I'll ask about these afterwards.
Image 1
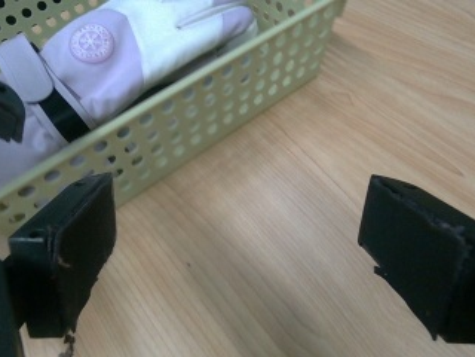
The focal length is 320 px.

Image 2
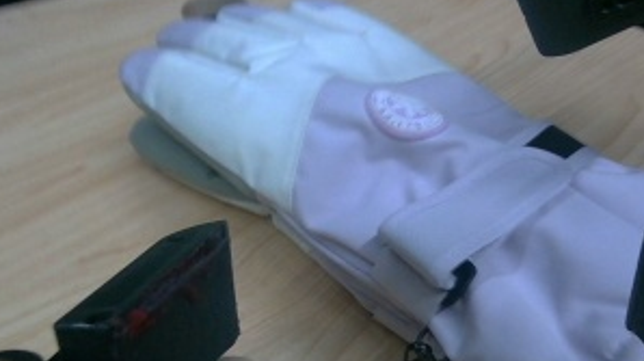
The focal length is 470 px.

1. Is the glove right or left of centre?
Right
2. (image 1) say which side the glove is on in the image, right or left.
Left
